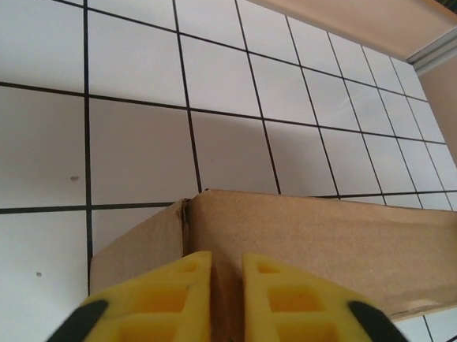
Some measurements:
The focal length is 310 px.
Sighting down the gripper, is the paper box located at (326, 247) within 2.2 cm of that line? True or false? false
Work out how far the paper box located at (326, 247) is from the camera's viewpoint. Measure in centimeters. Round it. 12
